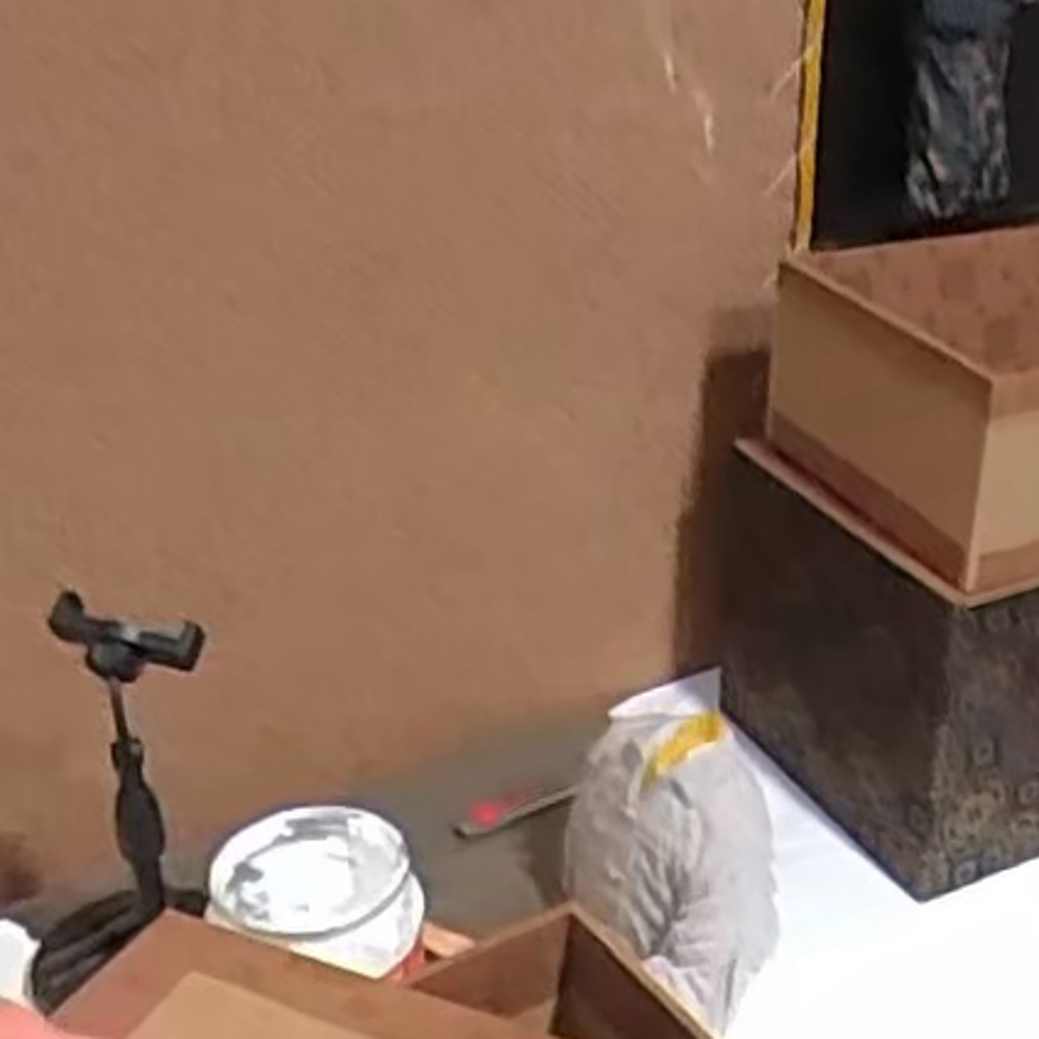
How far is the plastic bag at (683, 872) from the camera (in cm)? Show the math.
Opposite edges: (702, 711), (714, 1035)
Real span ≈ 20.3 cm
Span in the image = √((714 - 702)² + (1035 - 711)²) = 324 px
Focal length ≈ 1540 px
Depth = focal length × real span / span in the image = 1540 × 20.3 / 324 = 96.5 cm
